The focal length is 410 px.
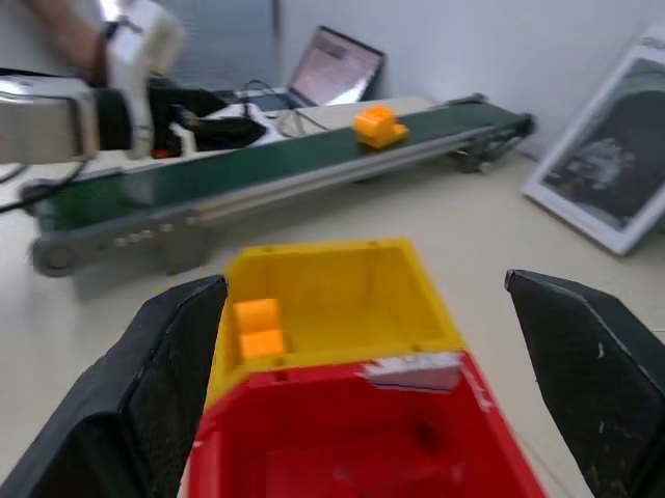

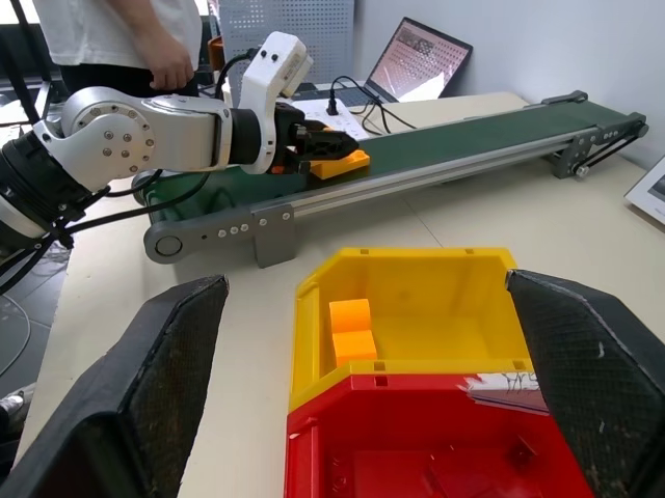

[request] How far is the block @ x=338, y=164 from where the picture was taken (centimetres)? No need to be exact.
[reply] 42 cm
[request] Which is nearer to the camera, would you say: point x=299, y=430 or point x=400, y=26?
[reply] point x=299, y=430
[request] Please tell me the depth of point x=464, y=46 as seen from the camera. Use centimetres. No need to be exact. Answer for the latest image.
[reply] 108 cm
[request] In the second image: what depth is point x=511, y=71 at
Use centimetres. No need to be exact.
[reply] 90 cm
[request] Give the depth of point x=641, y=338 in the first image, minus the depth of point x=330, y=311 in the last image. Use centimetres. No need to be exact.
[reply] -27 cm
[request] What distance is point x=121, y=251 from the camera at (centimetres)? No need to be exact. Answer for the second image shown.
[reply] 44 cm
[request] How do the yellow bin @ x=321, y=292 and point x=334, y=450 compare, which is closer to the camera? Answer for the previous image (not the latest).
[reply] point x=334, y=450
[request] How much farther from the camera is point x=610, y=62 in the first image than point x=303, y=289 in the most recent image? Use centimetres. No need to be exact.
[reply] 25 cm
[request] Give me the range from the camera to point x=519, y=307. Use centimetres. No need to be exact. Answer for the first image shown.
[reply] 10 cm
